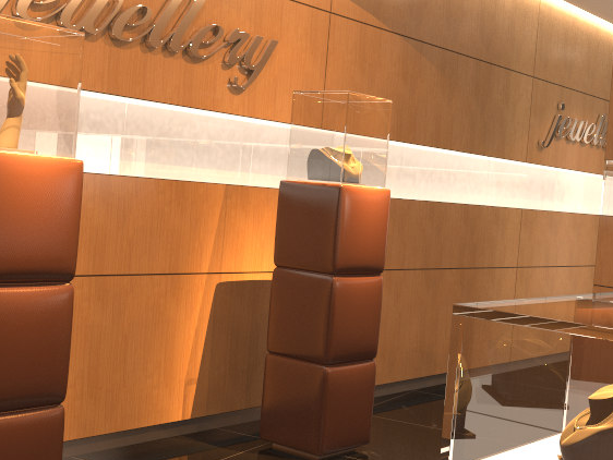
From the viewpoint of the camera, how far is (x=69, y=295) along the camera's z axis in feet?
12.8

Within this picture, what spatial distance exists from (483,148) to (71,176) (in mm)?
4579

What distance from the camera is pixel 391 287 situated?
273 inches

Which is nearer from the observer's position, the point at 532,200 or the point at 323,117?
the point at 323,117

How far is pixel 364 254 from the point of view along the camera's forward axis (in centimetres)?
532

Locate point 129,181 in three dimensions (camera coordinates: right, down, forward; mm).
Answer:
(-915, -252, 5088)

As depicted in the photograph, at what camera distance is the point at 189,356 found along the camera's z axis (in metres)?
5.52

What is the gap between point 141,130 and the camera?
202 inches

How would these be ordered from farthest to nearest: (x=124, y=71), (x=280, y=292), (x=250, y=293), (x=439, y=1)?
(x=439, y=1), (x=250, y=293), (x=280, y=292), (x=124, y=71)

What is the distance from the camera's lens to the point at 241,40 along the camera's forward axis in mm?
5548

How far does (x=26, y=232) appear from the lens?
371 cm

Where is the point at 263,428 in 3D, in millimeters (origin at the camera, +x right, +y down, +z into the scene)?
(-238, 1115, 5464)

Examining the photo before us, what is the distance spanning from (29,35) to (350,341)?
2.44 m

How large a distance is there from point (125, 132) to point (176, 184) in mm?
438

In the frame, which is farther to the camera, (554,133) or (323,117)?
(554,133)

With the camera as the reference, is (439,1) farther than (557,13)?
No

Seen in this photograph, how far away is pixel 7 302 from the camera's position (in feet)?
12.1

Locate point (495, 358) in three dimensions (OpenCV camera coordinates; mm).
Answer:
(410, 278, 2077)

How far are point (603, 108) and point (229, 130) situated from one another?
5.16 m

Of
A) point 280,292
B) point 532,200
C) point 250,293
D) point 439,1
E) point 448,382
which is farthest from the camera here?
point 532,200

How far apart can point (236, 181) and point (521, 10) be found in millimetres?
3596

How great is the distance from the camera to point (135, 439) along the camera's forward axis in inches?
211

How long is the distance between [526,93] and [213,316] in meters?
3.92
